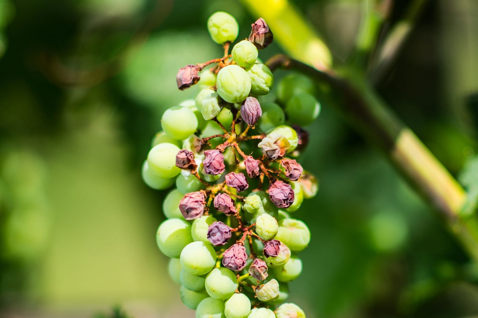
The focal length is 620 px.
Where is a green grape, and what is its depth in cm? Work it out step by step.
Location: (294, 87)
Edges: (277, 92), (311, 80)
Apparent size = √((311 - 277)² + (92 - 80)²) = 36 px
True size ≈ 1.5 cm
Distance = focal length × true size / apparent size = 620 × 1.5 / 36 = 25.8 cm
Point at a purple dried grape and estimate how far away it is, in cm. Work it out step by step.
Location: (261, 34)
Edges: (259, 18), (263, 48)
Apparent size = √((263 - 259)² + (48 - 18)²) = 30 px
True size ≈ 1.1 cm
Distance = focal length × true size / apparent size = 620 × 1.1 / 30 = 22.7 cm
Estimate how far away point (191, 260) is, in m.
0.215
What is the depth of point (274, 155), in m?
0.214
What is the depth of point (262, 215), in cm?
21.5
